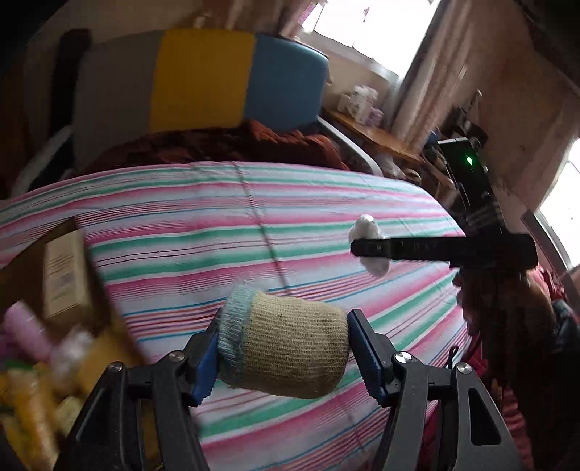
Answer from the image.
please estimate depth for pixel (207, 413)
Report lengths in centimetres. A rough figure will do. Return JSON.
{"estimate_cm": 15}
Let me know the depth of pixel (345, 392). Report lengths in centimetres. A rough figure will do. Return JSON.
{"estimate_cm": 20}
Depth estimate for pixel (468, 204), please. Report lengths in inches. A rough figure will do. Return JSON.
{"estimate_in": 5}
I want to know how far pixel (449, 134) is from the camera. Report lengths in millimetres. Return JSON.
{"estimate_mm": 1635}
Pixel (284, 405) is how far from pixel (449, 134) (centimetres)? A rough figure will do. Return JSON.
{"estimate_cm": 264}
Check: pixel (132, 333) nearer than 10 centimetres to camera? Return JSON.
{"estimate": false}
